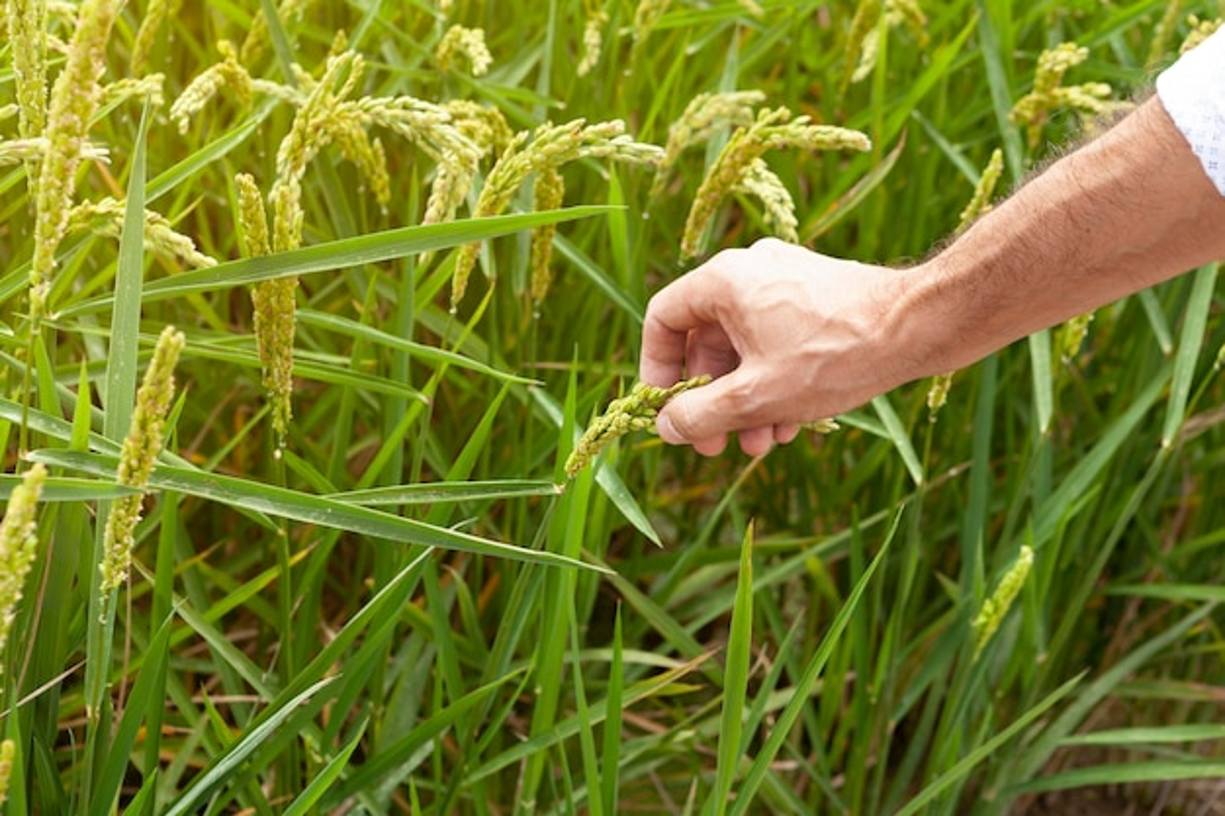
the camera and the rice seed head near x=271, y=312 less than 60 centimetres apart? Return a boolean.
False
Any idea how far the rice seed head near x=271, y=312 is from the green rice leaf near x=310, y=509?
Approximately 9.4 centimetres
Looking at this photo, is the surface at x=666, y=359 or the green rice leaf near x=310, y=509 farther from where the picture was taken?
The surface at x=666, y=359
